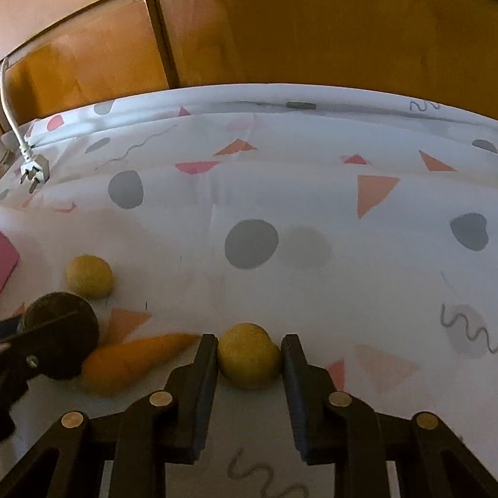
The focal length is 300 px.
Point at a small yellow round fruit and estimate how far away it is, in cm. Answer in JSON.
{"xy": [249, 356], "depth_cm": 10.7}
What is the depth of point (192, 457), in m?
0.065
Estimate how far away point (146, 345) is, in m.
0.124
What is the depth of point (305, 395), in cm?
8.3
